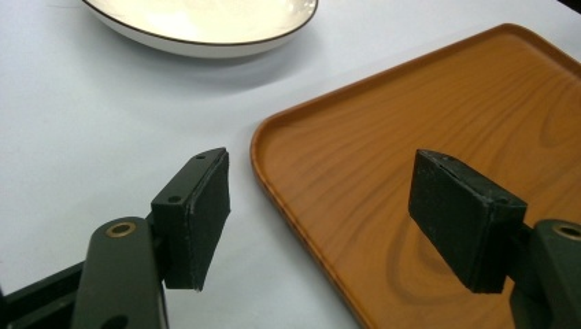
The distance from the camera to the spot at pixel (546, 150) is 242 mm.
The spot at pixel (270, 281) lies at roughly 143 mm from the camera.
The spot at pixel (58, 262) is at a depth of 130 mm.
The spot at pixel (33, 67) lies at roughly 181 mm from the camera.
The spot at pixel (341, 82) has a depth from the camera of 235 mm.
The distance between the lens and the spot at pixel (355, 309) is 136 mm.
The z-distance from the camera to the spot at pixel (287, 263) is 149 mm.
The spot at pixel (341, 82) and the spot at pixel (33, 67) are 206 mm apart.
